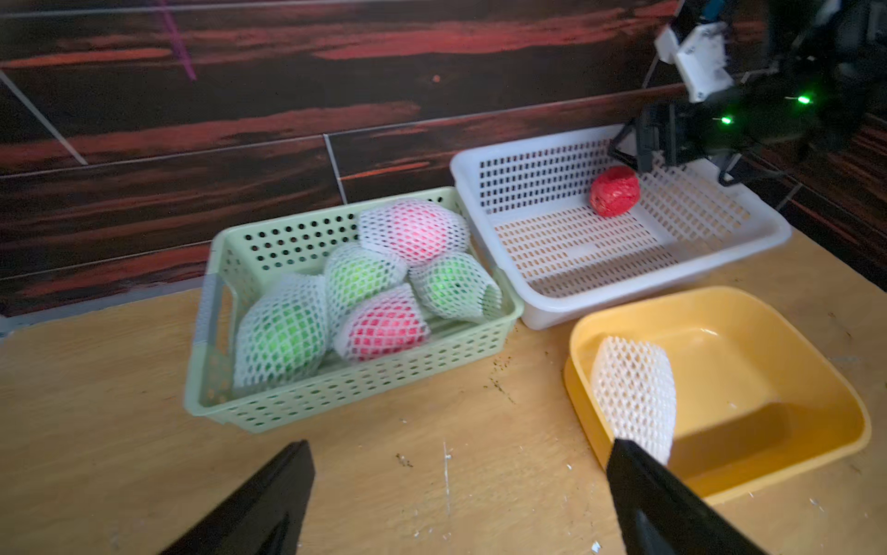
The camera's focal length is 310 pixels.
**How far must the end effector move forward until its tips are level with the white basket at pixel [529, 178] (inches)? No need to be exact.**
~17 in

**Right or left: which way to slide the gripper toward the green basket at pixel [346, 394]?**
left

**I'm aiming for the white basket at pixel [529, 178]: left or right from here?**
right

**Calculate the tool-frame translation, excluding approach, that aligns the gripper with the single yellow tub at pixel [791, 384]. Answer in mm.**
right by 344 mm; down by 143 mm

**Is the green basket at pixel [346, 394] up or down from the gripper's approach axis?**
down

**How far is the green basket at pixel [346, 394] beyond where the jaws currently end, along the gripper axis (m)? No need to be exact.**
~0.16 m

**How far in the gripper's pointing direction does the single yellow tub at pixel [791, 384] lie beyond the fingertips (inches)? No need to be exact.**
~7 in

